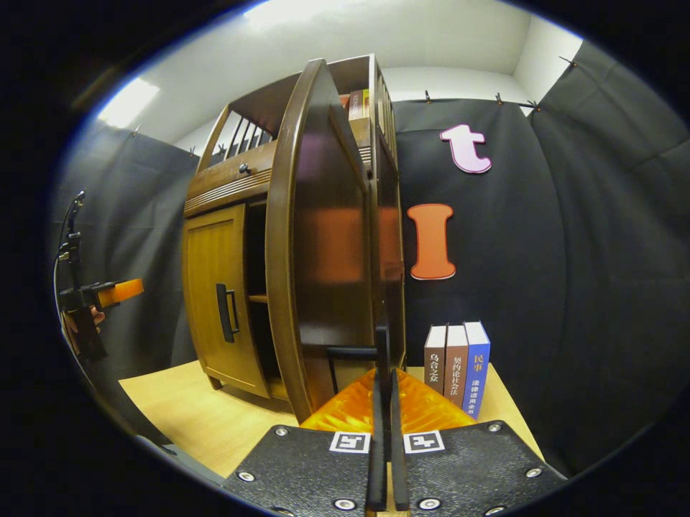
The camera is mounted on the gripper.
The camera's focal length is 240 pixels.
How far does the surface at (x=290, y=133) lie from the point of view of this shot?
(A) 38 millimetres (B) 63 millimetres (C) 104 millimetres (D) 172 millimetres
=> (C) 104 millimetres
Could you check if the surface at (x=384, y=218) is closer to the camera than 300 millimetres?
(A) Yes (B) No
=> (B) No
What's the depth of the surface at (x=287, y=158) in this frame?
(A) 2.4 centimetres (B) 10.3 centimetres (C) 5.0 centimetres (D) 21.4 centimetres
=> (B) 10.3 centimetres
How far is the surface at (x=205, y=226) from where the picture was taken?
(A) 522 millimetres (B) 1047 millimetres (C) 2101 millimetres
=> (A) 522 millimetres
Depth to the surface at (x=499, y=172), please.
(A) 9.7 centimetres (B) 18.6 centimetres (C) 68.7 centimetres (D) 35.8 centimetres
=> (C) 68.7 centimetres
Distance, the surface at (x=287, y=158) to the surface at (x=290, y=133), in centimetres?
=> 1.9 centimetres.
